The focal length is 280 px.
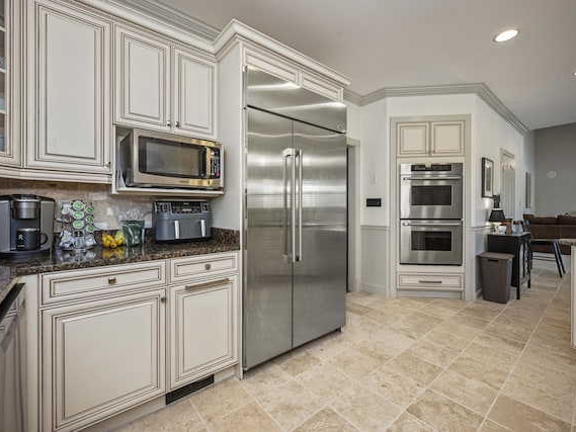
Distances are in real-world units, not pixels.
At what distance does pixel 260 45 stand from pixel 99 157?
4.35 ft

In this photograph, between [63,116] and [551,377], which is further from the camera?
[551,377]

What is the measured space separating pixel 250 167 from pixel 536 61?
11.2ft

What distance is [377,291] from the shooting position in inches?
150

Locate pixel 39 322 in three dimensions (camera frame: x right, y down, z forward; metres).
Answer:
(-1.12, 0.48, 1.27)

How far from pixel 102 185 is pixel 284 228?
134cm

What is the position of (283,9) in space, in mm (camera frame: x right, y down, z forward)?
(-30, -1586, 2166)

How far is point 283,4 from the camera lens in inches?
83.1

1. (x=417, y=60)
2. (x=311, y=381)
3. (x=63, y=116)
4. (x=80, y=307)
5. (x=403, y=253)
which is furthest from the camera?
(x=403, y=253)

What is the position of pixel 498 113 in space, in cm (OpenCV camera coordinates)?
(325, -158, 435)

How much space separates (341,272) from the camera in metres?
2.56

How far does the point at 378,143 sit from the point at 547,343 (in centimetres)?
268

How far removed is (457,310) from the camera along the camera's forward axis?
323cm

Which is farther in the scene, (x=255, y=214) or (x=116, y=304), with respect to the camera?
(x=255, y=214)

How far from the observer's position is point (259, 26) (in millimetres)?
2386

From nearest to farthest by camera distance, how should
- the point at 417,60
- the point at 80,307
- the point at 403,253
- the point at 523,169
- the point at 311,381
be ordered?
the point at 80,307, the point at 311,381, the point at 417,60, the point at 403,253, the point at 523,169

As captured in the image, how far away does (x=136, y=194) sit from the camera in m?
2.07

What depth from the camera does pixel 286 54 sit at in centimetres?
214

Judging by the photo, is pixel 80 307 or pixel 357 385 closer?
pixel 80 307

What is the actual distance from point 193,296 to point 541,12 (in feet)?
11.3

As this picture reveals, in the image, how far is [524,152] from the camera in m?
6.64

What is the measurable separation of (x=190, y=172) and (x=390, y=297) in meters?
2.95

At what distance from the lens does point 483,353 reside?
2.27m
